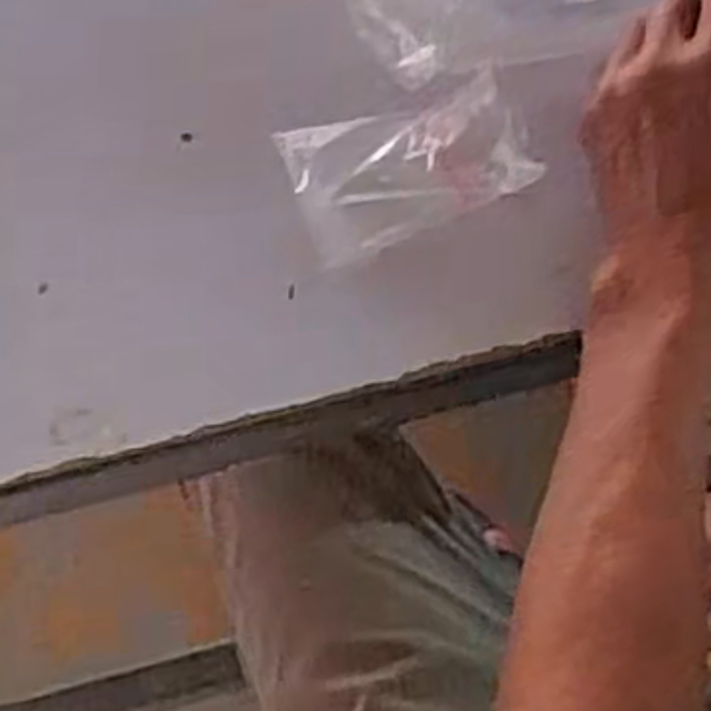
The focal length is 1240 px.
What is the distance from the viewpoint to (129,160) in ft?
1.867

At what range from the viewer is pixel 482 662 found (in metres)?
0.612

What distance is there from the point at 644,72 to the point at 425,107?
10.3 cm

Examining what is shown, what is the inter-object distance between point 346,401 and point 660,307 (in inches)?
5.29

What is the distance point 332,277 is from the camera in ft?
1.790

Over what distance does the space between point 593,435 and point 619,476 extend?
22 mm

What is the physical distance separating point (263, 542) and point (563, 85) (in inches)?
10.52

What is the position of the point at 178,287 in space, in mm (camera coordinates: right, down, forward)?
(-77, -30, 539)

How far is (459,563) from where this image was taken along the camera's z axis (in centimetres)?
66.3

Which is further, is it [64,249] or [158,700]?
[158,700]

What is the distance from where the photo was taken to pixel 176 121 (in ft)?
1.893

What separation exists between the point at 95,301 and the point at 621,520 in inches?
9.43

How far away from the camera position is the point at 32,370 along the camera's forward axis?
1.705 feet

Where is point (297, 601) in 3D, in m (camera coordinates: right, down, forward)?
(-0.029, 0.120, 0.612)

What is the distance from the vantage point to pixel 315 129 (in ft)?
1.855

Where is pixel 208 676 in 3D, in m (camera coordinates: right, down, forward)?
(-0.128, 0.278, 1.092)

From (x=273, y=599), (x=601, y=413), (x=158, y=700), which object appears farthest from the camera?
(x=158, y=700)

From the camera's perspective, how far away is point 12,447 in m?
0.503

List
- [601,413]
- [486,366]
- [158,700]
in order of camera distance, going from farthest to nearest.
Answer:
[158,700] > [486,366] > [601,413]

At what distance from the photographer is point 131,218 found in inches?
21.95

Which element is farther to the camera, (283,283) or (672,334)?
(283,283)

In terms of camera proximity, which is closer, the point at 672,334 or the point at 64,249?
the point at 672,334

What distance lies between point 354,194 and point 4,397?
0.578 ft
